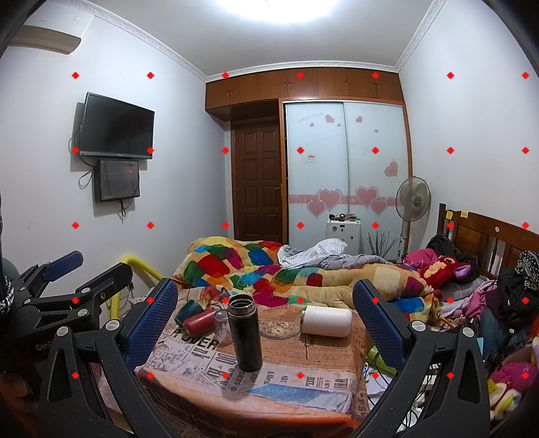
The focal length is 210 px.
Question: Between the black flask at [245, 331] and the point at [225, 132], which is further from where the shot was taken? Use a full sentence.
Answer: Out of the point at [225, 132] and the black flask at [245, 331], the one further from the camera is the point at [225, 132].

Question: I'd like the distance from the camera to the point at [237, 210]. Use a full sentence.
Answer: The camera sees the point at [237, 210] at a depth of 3.31 meters.

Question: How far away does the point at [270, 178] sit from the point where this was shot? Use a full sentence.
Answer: The point at [270, 178] has a depth from the camera of 3.07 meters.

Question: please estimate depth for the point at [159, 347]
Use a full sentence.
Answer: The point at [159, 347] has a depth from the camera of 0.48 meters.

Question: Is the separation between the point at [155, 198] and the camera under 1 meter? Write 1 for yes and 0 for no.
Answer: 0

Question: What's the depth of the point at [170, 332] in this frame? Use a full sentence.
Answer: The distance from the camera to the point at [170, 332] comes out to 0.55 meters.

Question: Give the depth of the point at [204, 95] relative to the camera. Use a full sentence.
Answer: The distance from the camera to the point at [204, 95] comes out to 2.40 meters.

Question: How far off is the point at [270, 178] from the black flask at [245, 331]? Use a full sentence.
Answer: Measured in 3D, the distance from the black flask at [245, 331] to the point at [270, 178] is 2.83 meters.

